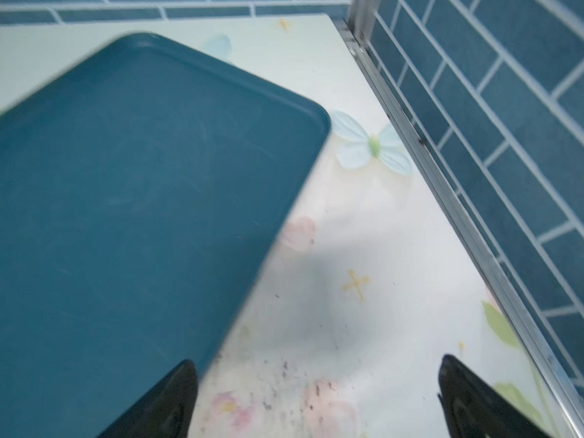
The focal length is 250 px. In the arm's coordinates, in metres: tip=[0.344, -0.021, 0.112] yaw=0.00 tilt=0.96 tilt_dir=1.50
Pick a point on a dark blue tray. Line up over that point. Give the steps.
Dark blue tray: at (129, 186)
Where the gripper would land: (298, 371)
Error right in the image ≈ -0.150 m
Error up in the image ≈ 0.133 m
Image right, in the arm's axes = (cos(yaw), sin(yaw)) = (cos(0.00), sin(0.00)) = (1.000, 0.000)
Image up, in the arm's axes = (-sin(yaw), cos(yaw)) = (0.000, 1.000)
Move = error right · image right + error up · image up = -0.150 · (1.000, 0.000) + 0.133 · (0.000, 1.000) = (-0.150, 0.133) m
New position = tip + move = (0.344, -0.021) + (-0.150, 0.133) = (0.194, 0.112) m
Length of the move = √((-0.150)² + 0.133²) = 0.200 m
Lined up to begin with (within 0.02 m)? 0.200 ≥ 0.02, so no
